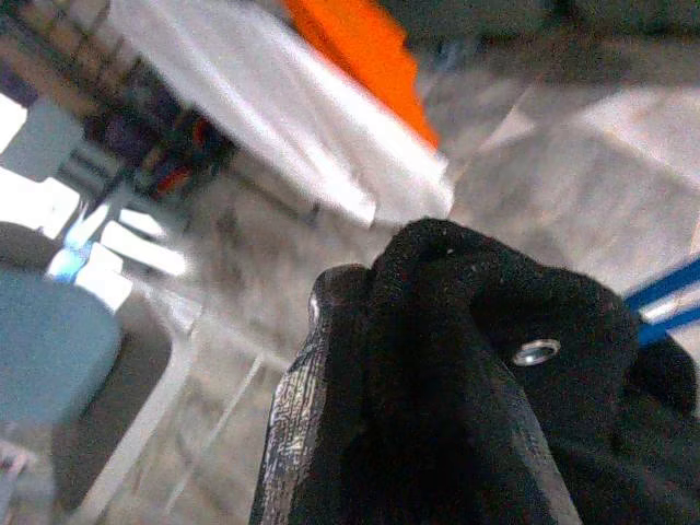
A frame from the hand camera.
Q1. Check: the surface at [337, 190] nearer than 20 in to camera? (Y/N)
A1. N

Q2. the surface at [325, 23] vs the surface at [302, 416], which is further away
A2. the surface at [325, 23]

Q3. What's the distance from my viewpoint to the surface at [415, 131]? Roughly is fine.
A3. ~32 in

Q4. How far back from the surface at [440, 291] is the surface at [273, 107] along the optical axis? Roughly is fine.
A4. ~26 in

